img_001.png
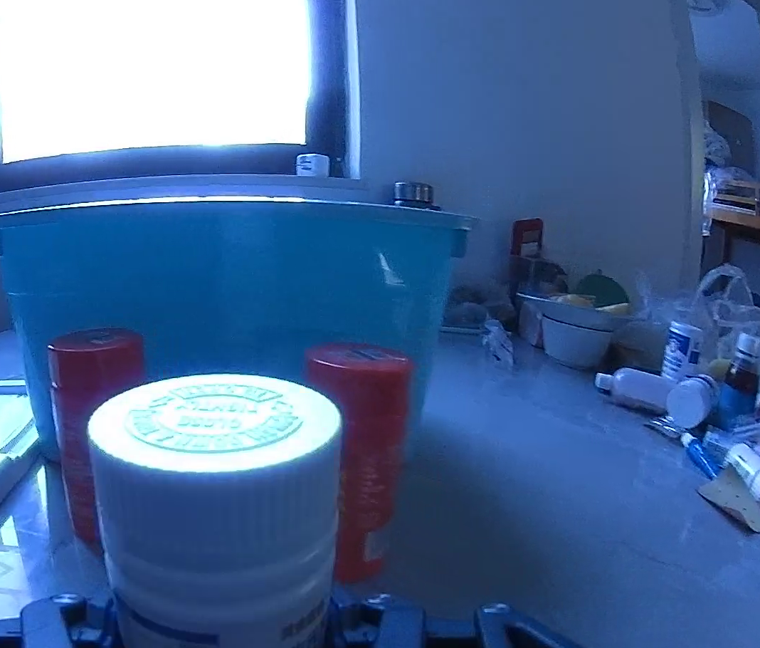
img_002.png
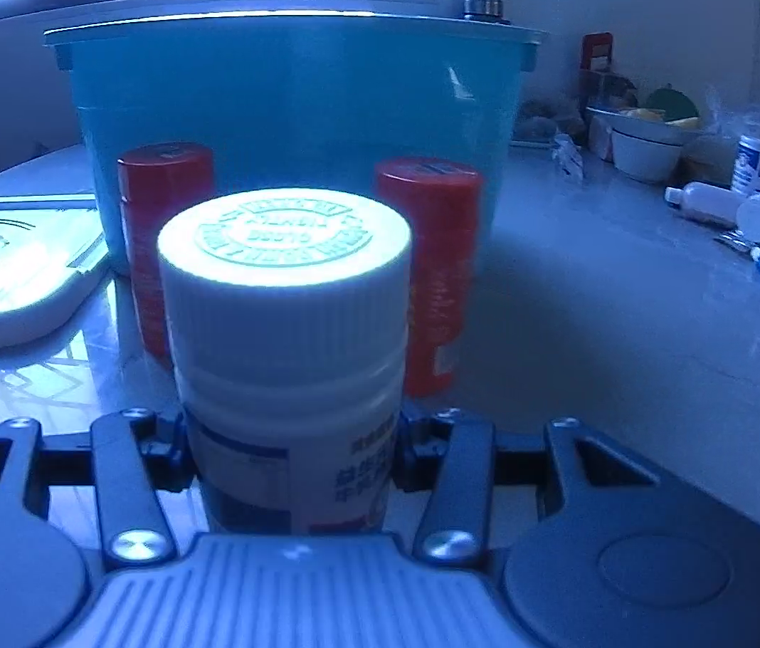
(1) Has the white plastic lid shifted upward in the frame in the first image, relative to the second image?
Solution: no
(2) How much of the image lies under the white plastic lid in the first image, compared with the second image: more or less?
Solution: less
